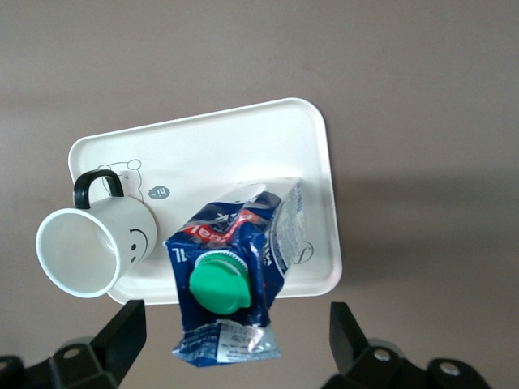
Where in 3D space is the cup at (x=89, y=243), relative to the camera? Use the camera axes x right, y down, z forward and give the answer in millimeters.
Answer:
(-206, 57, 373)
